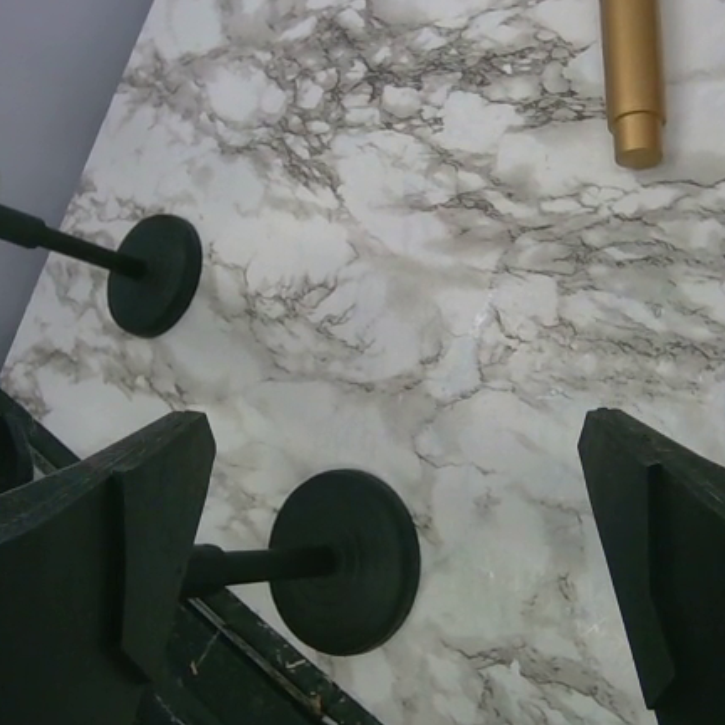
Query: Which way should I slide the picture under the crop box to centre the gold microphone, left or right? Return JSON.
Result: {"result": "left"}
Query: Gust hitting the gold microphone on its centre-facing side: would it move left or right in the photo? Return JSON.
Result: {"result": "right"}
